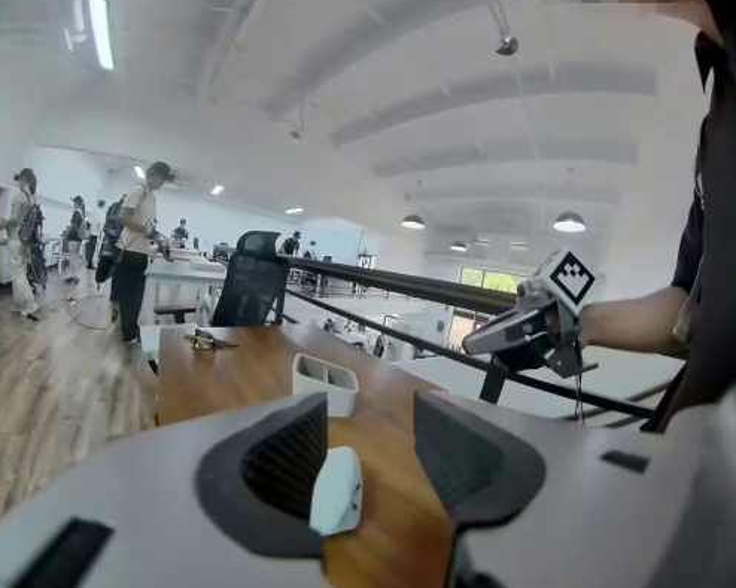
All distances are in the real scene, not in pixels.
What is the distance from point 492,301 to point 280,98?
4202mm

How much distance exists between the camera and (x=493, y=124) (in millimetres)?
2704

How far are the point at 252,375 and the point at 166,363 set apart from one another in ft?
0.69

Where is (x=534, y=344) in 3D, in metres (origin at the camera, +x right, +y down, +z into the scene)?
(0.218, 0.069, 0.253)

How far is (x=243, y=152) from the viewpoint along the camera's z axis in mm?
3173

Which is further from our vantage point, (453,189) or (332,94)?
(453,189)

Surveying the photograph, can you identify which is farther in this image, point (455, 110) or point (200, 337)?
point (455, 110)

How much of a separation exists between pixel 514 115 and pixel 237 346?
415.8cm

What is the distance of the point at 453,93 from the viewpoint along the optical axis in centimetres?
236.9

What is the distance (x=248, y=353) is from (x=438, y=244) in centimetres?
577.6

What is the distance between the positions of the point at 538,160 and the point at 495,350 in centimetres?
465.2

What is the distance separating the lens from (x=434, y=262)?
5.74 metres

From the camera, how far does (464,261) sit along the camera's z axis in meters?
5.59

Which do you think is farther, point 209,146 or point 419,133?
point 419,133

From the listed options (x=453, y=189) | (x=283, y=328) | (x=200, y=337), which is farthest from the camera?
(x=453, y=189)

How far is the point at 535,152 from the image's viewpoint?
291.9 cm

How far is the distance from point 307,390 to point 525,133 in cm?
438.4

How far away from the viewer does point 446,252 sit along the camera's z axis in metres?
5.67

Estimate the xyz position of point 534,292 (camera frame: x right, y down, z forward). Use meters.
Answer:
(0.223, 0.000, 0.261)

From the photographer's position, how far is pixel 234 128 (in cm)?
288.7

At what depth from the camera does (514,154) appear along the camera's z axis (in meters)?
3.18

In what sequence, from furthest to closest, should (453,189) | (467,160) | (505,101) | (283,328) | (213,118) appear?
(453,189) > (467,160) > (213,118) > (505,101) > (283,328)

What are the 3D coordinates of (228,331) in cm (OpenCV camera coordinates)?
(-47.8, 13.2, 69.8)
